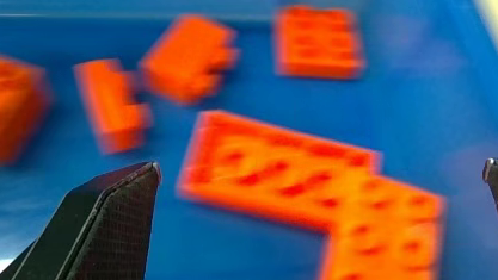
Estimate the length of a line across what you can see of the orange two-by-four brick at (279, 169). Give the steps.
Actual span ≈ 3.2 cm
Endpoints: (267, 217), (290, 130)
Span in the image = √((290 - 267)² + (217 - 130)²) = 90 px
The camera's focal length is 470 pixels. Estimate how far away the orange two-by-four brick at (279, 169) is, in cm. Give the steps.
Depth = focal length · actual span / span in the image = 470 · 3.2 / 90 = 16.7 cm
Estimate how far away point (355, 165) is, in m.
0.172
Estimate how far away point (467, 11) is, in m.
0.152
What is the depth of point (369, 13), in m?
0.202
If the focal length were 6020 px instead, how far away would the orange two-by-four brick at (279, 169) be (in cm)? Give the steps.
Depth = focal length · actual span / span in the image = 6020 · 3.2 / 90 = 214.0 cm
